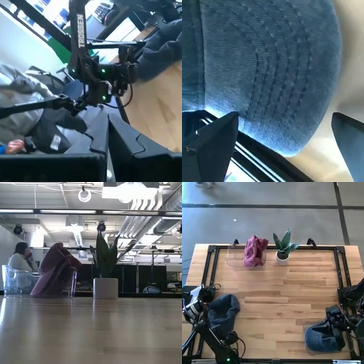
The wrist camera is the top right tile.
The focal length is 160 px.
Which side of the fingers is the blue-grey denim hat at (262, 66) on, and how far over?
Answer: That's 1.7 centimeters to the left.
